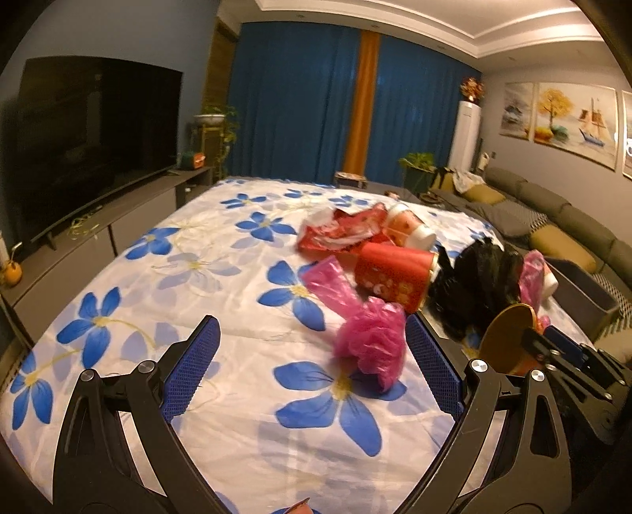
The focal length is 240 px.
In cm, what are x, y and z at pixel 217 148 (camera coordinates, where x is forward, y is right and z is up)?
(205.5, -93.2, 100.7)

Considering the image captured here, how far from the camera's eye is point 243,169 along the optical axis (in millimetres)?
3206

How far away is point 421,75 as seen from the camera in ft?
8.020

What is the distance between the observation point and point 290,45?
2.358 m

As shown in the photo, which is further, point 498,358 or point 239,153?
point 239,153

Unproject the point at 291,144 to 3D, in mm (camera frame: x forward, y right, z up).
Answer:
(3043, -295, 1458)

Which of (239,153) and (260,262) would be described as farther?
(239,153)

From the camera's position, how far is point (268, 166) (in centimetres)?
318.5

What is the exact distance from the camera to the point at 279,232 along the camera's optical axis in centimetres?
38.3

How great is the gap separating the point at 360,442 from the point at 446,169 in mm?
3103

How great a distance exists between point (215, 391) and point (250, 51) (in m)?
3.727

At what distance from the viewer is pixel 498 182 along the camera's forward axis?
2.104 meters

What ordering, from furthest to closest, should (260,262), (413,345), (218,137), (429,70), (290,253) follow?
(429,70), (218,137), (290,253), (260,262), (413,345)

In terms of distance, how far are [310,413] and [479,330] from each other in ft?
0.667

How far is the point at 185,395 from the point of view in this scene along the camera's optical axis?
67 mm

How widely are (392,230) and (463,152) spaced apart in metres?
3.291

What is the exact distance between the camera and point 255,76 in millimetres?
2571

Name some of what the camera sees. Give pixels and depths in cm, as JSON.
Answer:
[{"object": "pink bag", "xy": [371, 344], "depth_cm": 16.1}]
